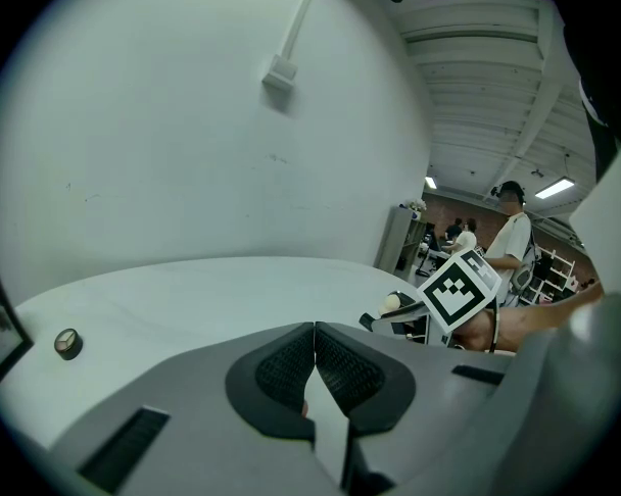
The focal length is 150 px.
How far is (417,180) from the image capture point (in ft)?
4.48

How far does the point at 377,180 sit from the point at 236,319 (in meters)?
0.97

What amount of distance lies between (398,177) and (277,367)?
1.34 meters

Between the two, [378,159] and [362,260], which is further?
[362,260]

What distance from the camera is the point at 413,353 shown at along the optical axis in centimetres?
6.0

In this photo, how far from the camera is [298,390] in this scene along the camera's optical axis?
8.1 centimetres

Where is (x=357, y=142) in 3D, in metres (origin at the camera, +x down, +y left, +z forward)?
(-0.511, -0.227, 0.642)

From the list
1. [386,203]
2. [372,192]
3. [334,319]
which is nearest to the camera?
[334,319]

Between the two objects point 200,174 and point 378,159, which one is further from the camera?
point 378,159

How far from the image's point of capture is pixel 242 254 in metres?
0.49

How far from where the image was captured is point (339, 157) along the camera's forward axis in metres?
0.61

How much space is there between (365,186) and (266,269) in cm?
68.9

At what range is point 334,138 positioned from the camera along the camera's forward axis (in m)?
0.55

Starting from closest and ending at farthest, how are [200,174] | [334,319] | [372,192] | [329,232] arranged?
[334,319], [200,174], [329,232], [372,192]

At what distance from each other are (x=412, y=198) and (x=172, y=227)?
1.84 meters

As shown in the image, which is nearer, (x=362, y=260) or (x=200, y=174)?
(x=200, y=174)

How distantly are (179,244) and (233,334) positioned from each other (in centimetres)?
30.9

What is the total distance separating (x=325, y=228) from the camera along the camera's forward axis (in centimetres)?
69.8

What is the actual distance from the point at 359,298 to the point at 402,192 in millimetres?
1212

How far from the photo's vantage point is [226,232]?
0.43 metres

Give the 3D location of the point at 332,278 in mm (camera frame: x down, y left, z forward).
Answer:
(91, -66, 457)

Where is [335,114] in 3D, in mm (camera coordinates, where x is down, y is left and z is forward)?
(-543, -100, 509)

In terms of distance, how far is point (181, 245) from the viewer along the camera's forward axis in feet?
1.17
